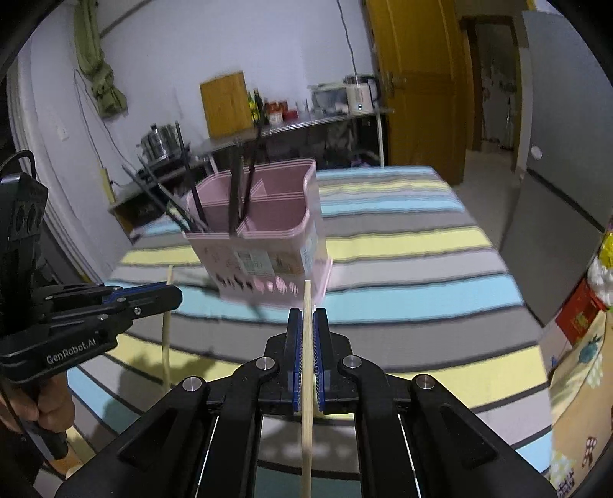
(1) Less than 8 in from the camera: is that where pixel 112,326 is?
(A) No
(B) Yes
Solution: (B)
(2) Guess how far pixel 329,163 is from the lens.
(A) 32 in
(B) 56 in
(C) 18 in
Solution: (B)
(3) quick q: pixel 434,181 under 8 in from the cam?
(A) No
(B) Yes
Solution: (A)
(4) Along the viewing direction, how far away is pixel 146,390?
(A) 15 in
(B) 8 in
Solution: (B)
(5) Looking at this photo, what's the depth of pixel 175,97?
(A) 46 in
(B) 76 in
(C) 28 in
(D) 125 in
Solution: (A)
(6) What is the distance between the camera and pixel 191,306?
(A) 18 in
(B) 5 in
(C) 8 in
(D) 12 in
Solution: (D)
